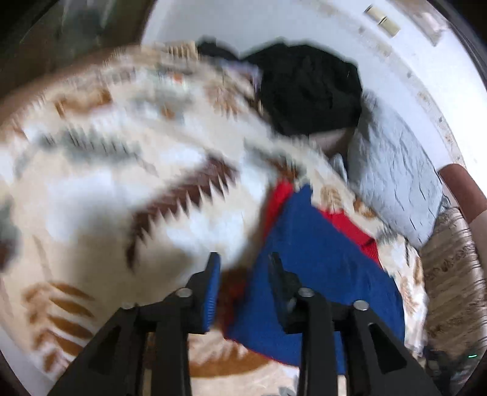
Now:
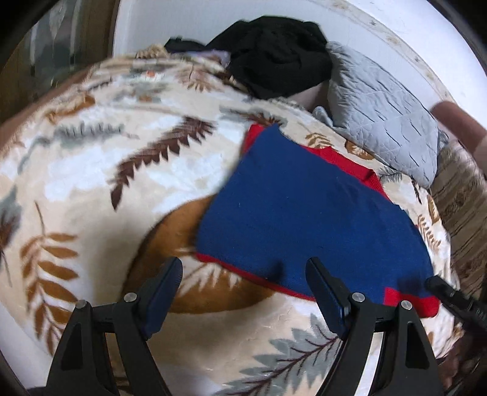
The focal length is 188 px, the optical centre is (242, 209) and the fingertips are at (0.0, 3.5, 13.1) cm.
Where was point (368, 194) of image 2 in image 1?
[366, 269]
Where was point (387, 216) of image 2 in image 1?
[376, 289]
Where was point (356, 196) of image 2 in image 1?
[355, 273]
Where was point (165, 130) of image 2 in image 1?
[185, 168]
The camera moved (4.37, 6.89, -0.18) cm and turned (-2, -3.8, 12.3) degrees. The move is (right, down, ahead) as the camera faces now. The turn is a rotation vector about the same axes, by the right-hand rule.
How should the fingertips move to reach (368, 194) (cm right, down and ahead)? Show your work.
Match in image 1: (366, 269)
Lens distortion: too large to triangulate
Depth ≈ 25.9 cm
Right of the camera ≈ 20.9 cm
Down from the camera ≈ -2.5 cm
Offset = (right, down, depth) - fingertips = (20.9, -2.5, 25.9) - (0.0, 3.5, 13.1) = (20.9, -6.0, 12.8) cm
Between the fingers? no
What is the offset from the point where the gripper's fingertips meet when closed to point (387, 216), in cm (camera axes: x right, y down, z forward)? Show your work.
Match in image 1: (376, 289)
Lens distortion: too large to triangulate
Depth ≈ 24.0 cm
Right of the camera ≈ 23.9 cm
Down from the camera ≈ 1.1 cm
Offset = (right, down, depth) - fingertips = (23.9, 1.1, 24.0) - (0.0, 3.5, 13.1) = (23.9, -2.4, 10.9) cm
Between the fingers? no
